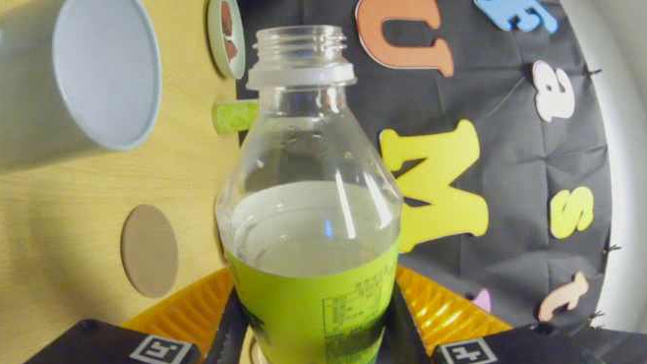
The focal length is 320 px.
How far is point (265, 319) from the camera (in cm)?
9.7
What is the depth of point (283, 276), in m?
0.09
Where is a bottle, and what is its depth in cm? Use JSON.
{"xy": [309, 204], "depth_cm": 9.0}
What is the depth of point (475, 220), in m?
0.78
